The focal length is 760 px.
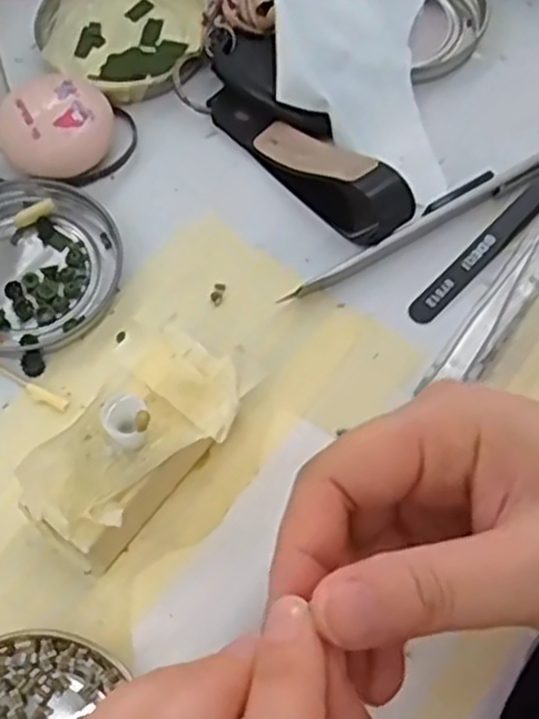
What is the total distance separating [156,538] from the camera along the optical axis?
259 millimetres

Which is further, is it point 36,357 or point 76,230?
point 76,230

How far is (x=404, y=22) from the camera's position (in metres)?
0.37

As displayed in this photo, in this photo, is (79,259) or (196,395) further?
(79,259)

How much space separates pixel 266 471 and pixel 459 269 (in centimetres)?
11.4

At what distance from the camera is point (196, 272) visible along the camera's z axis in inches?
12.21

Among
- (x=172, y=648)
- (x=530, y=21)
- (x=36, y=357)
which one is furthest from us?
(x=530, y=21)

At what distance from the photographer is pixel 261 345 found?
0.30 m

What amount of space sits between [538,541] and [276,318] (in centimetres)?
15.3

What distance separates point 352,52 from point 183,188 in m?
0.10

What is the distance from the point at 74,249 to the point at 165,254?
0.04m

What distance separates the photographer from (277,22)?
33.5 centimetres

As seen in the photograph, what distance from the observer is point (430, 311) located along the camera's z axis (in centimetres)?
30.5

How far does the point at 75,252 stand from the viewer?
0.31 metres

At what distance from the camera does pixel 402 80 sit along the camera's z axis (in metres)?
0.35

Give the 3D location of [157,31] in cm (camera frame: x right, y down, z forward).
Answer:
(-5.4, -15.5, 37.2)

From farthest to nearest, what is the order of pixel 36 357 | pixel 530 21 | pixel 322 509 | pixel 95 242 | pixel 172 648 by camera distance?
pixel 530 21 > pixel 95 242 > pixel 36 357 > pixel 172 648 > pixel 322 509

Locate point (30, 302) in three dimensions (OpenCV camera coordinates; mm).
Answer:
(-95, -23, 298)

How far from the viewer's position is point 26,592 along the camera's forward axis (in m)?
0.24

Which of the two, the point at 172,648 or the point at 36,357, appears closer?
the point at 172,648

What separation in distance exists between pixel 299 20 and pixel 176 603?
0.808 ft

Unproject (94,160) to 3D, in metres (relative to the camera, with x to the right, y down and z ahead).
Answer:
(-0.074, -0.083, 0.322)

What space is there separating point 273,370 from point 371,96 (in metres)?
0.14
